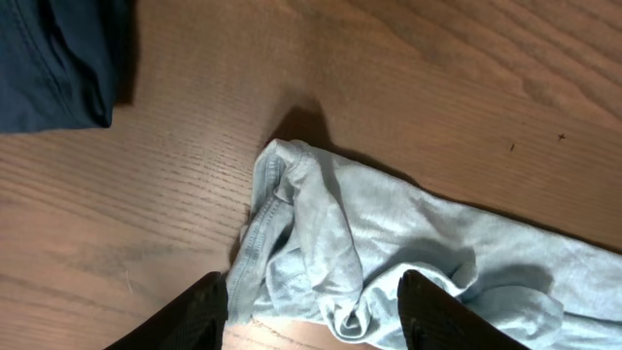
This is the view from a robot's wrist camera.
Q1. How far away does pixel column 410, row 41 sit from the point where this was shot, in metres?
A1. It's 0.210 m away.

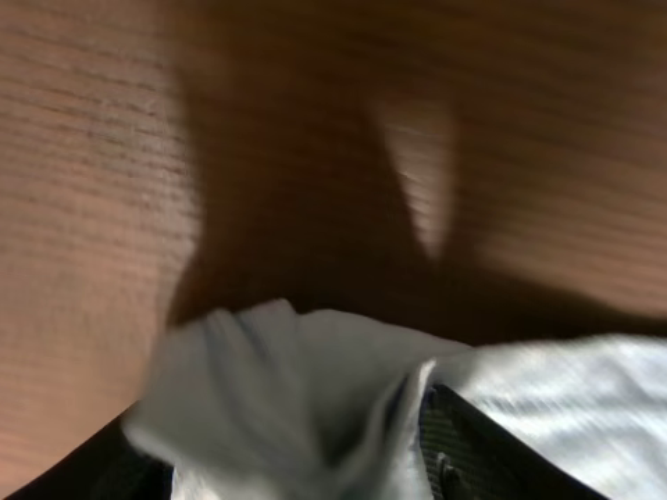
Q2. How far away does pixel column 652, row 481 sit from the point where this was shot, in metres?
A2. It's 0.132 m away.

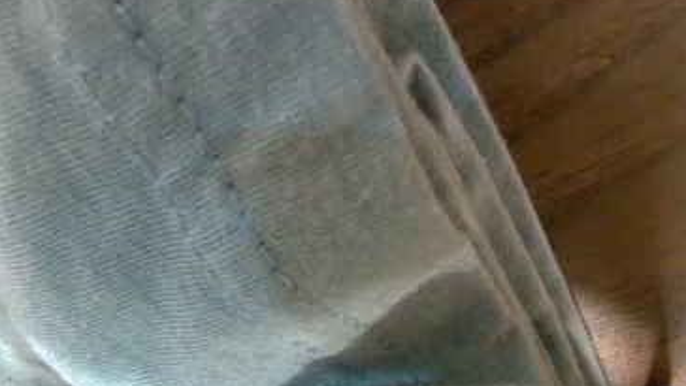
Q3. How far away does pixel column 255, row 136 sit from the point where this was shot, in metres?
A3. It's 0.067 m away.

